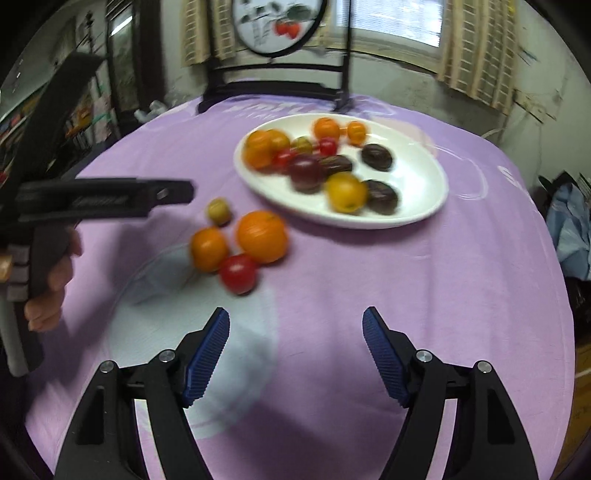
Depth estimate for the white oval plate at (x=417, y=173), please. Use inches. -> 10 inches
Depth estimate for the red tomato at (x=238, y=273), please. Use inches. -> 6 inches
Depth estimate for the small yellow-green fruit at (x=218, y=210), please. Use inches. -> 8 inches
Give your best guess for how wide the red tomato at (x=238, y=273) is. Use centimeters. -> 3 centimeters
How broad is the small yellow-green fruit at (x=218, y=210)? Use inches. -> 1 inch
